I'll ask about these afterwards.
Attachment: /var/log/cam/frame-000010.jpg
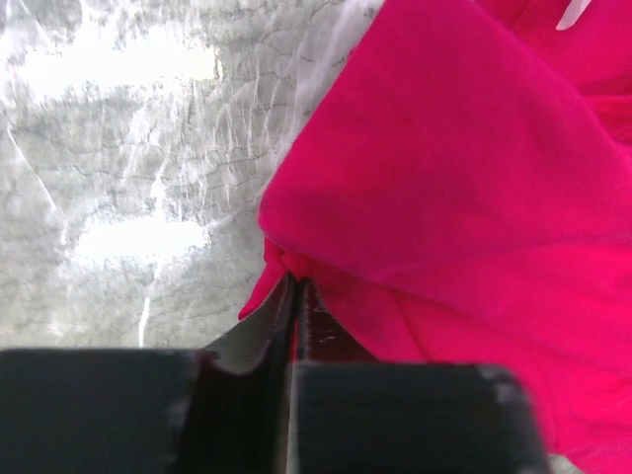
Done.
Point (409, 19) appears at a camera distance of 11.7cm.
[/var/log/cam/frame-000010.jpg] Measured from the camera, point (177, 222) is 14.0cm away.
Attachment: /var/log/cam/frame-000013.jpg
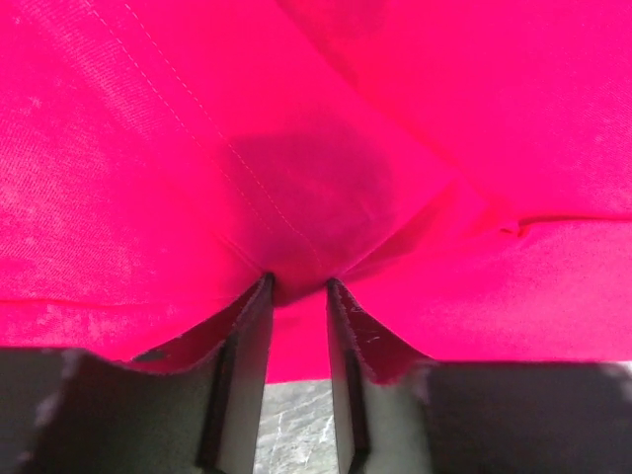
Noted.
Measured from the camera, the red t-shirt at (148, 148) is 11.3cm away.
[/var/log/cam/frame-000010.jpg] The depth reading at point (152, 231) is 14.0cm.
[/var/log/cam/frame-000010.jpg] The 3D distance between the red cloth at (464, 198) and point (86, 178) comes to 13.2cm.
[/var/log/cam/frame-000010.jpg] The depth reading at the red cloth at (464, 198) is 13.8cm.
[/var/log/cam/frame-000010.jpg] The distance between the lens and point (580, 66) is 13.1cm.
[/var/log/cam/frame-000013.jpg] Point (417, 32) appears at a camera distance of 11.3cm.
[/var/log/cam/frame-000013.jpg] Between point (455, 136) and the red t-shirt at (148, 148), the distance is 10.1cm.
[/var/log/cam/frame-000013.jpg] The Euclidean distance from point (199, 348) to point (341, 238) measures 7.4cm.
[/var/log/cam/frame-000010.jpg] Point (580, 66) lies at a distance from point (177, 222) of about 15.1cm.
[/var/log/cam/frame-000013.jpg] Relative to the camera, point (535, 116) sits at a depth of 14.0cm.
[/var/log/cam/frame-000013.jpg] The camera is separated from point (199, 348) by 8.0cm.
